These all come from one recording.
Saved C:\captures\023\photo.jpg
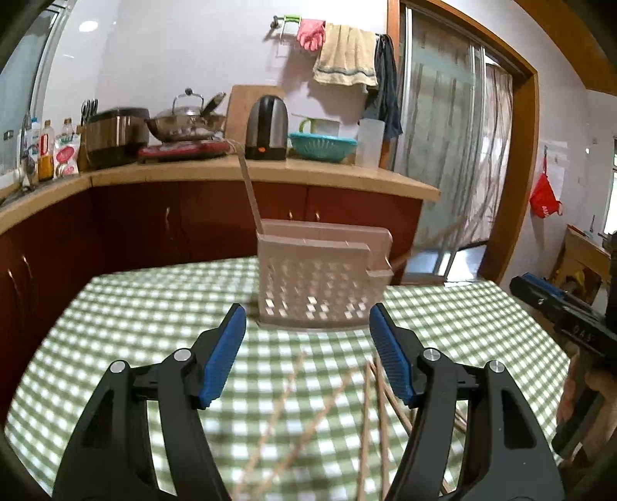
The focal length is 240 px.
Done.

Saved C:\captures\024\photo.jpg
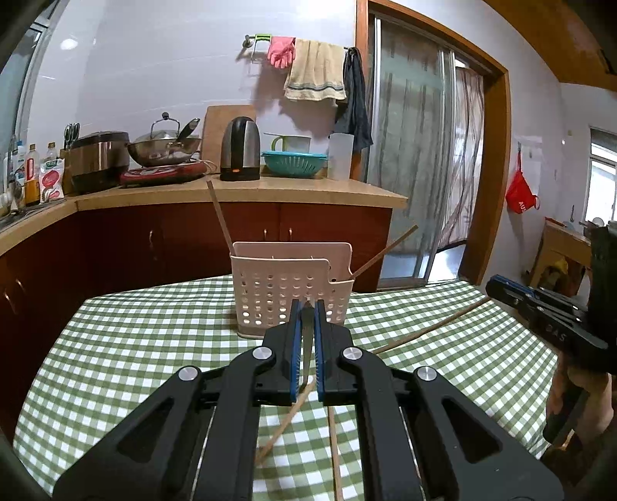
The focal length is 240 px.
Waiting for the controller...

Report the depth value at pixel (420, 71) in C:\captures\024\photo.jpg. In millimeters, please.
1282
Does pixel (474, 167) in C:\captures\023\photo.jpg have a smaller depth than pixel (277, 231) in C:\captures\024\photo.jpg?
no
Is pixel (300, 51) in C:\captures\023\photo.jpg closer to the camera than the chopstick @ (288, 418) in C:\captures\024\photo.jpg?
no
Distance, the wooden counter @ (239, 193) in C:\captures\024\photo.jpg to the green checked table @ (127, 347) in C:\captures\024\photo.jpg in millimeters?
472
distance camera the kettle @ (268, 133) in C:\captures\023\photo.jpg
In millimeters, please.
682
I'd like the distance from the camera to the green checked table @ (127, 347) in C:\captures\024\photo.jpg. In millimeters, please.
283
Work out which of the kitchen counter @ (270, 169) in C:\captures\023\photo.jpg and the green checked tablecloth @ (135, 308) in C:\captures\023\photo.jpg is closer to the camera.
green checked tablecloth
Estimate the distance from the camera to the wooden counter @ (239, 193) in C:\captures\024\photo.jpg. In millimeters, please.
618
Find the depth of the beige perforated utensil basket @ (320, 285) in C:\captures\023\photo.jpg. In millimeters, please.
303
